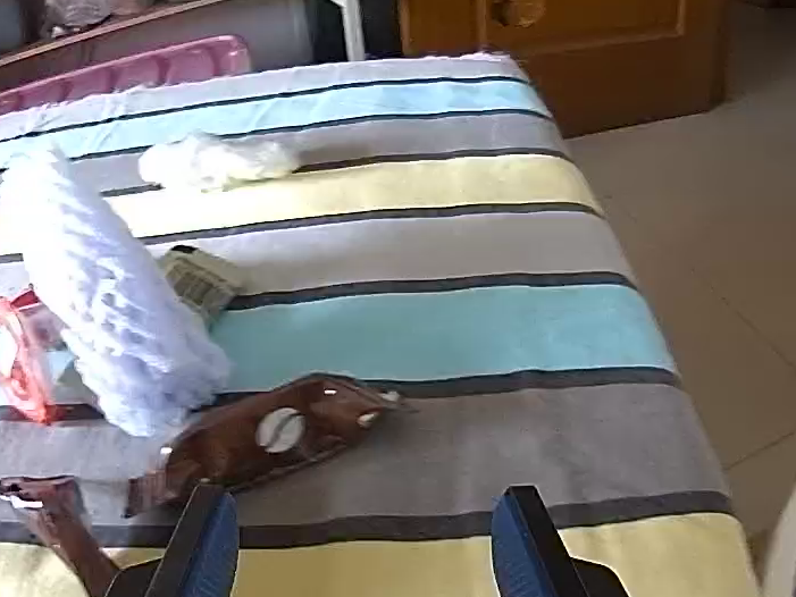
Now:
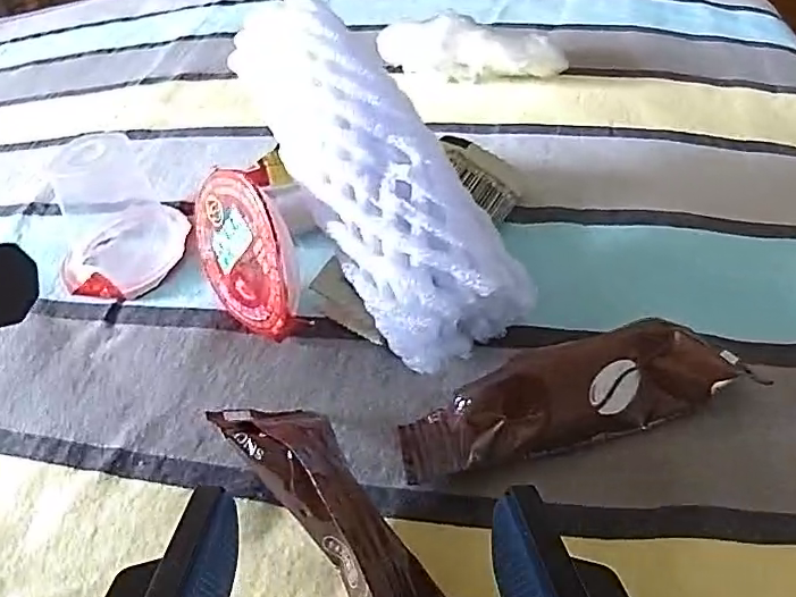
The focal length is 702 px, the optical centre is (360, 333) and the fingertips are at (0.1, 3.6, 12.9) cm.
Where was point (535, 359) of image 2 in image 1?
[214, 417]
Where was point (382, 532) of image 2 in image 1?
[91, 549]
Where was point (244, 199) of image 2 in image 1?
[8, 318]
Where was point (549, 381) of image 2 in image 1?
[224, 432]
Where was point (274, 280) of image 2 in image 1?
[33, 379]
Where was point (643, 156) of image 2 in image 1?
[352, 236]
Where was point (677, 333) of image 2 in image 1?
[330, 382]
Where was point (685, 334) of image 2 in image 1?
[340, 382]
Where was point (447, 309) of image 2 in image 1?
[141, 386]
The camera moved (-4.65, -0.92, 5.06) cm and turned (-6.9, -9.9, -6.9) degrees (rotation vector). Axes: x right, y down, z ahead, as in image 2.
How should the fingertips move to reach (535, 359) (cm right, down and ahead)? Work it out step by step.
Match in image 1: (214, 417)
Lens distortion: small
With the camera's turn undone = (214, 417) rotated by (6.9, 9.9, 6.9) degrees = (334, 321)
Parallax in x = 334 − 535 = -201 px
Pixels from centre = 334 − 360 = -26 px
Depth = (focal length × move right − pixels from centre × move ahead) ÷ parallax = (702 × (-4.65) − (-26) × 5.06) ÷ (-201) = (-3264.3 − (-131.56)) ÷ (-201) = -3132.74 ÷ (-201) = 15.6 cm
Right of the camera = (x − centre x) × depth ÷ focal length = (535 − 360) × 15.6 ÷ 702 = 3.9 cm
Down from the camera = (y − centre y) × depth ÷ focal length = (359 − 333) × 15.6 ÷ 702 = 0.6 cm
From the fingertips = (right, down, depth) − fingertips = (3.9, 0.6, 15.6) − (0.1, 3.6, 12.9) = (3.8, -3.0, 2.7) cm
Between the fingers? no
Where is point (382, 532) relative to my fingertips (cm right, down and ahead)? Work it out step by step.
Match in image 1: (91, 549)
Lens distortion: too large to triangulate
Estimated depth ≈ 12.3 cm
Right of the camera = (x − centre x) × depth ÷ focal length = (382 − 360) × 12.3 ÷ 702 = 0.4 cm
Down from the camera = (y − centre y) × depth ÷ focal length = (532 − 333) × 12.3 ÷ 702 = 3.5 cm
From the fingertips = (right, down, depth) − fingertips = (0.4, 3.5, 12.3) − (0.1, 3.6, 12.9) = (0.3, -0.1, -0.6) cm
Between the fingers? yes
